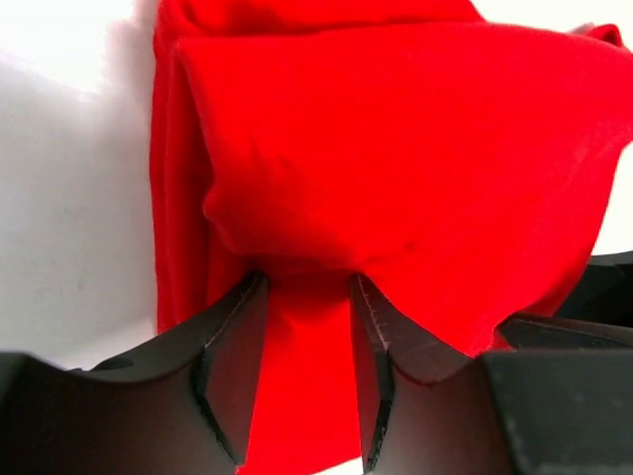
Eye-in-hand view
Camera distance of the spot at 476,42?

12.5 cm

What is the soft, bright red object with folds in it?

It is a piece of red fabric.

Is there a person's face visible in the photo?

No, there isn't.

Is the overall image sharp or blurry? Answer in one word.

Blurry

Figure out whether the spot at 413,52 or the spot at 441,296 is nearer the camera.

the spot at 413,52

